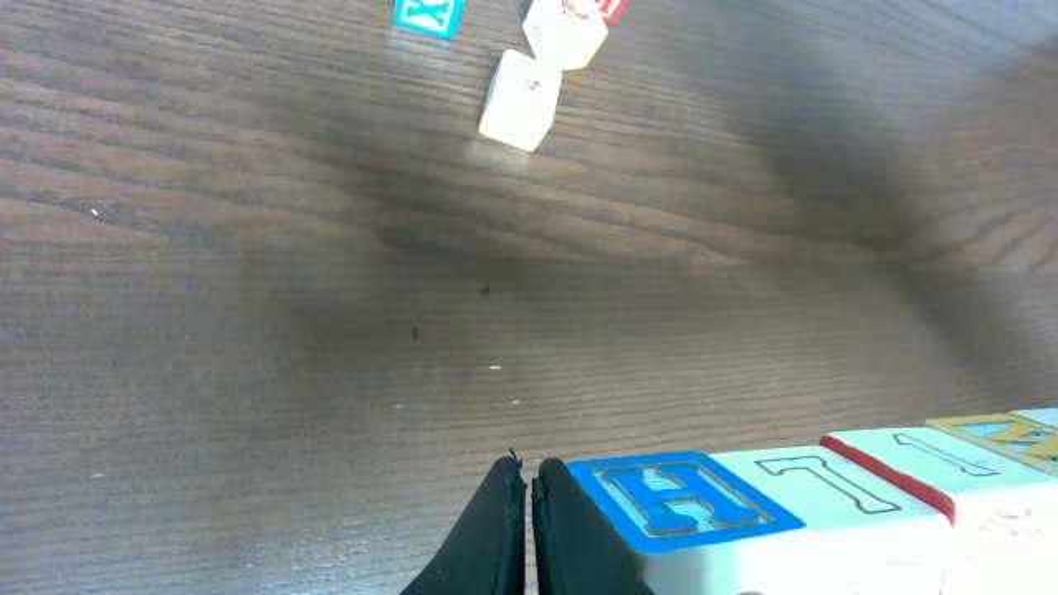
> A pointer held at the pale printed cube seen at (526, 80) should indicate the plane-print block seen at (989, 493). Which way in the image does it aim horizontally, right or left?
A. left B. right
B
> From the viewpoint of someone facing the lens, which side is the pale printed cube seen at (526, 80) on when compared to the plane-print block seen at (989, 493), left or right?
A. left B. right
B
